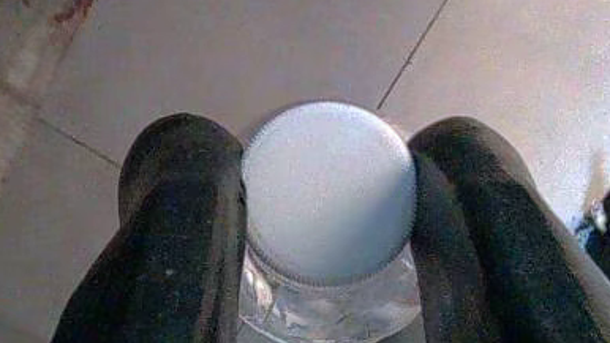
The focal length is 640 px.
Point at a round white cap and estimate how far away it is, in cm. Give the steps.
Pixel: (329, 195)
Opposite edges: (329, 101), (329, 285)
Size in pixels = 285 - 101 = 184 px
Actual size ≈ 2.8 cm
Distance from the camera = focal length × actual size / size in pixels = 640 × 2.8 / 184 = 9.7 cm
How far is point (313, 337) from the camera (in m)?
0.116
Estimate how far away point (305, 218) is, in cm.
9.4
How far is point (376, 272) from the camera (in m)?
0.095
